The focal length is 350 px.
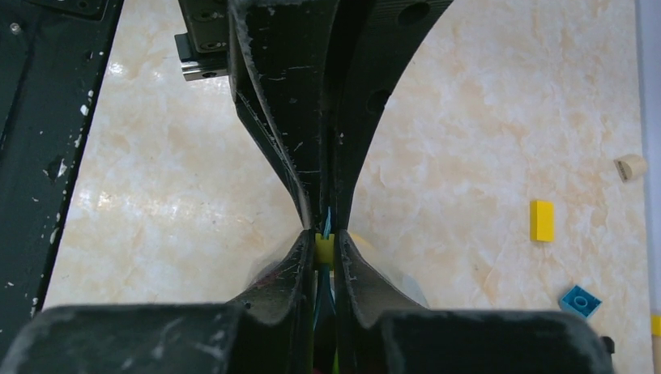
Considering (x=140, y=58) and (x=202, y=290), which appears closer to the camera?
(x=202, y=290)

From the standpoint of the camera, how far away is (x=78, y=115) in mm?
350

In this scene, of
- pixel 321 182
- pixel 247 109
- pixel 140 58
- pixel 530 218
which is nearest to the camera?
pixel 321 182

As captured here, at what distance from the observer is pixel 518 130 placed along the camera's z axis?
0.458m

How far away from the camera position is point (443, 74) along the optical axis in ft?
1.471

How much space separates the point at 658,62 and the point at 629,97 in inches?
3.29

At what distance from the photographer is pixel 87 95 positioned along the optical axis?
0.355 metres

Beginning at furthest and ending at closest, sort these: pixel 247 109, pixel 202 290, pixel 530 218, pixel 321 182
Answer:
pixel 530 218, pixel 202 290, pixel 247 109, pixel 321 182

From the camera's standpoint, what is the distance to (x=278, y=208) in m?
0.376

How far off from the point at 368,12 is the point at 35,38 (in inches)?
16.55

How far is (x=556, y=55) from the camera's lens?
49.4 centimetres

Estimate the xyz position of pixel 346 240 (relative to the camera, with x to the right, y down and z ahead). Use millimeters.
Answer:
(6, 20, 127)

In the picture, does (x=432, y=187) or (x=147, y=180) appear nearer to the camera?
(x=147, y=180)

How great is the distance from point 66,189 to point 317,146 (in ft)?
1.092

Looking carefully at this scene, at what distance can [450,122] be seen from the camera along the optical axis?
43.8cm

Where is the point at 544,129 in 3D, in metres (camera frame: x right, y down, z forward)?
(0.290, -0.077, 0.467)

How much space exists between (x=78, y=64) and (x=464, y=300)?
0.488m

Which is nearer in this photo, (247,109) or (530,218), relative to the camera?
(247,109)

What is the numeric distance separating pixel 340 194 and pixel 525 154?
409 millimetres

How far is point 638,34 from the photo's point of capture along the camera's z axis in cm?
54.2

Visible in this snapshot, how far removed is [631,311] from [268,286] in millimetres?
563

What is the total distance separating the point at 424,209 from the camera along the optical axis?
0.411 m

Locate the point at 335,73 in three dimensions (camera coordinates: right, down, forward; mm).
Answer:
(2, -33, 100)
